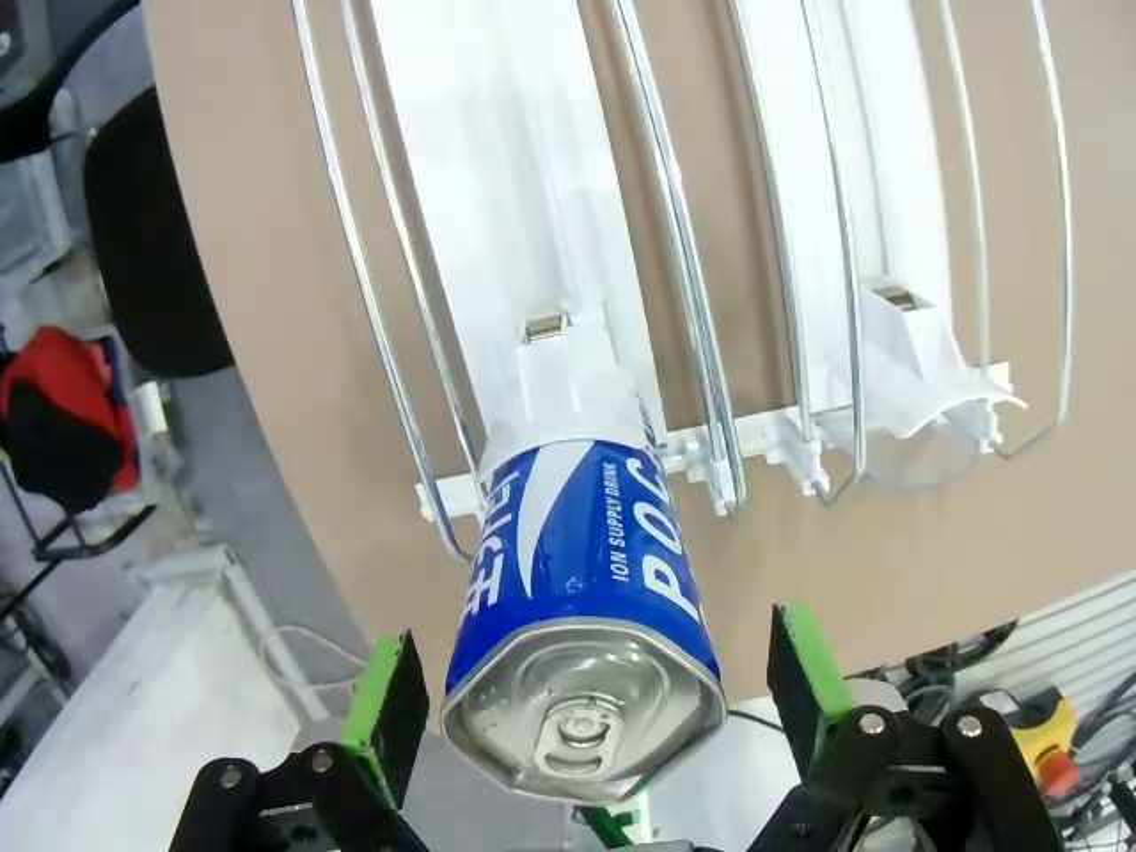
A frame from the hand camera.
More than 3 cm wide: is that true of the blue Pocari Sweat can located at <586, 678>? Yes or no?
yes
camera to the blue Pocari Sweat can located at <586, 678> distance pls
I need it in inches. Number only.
4.3
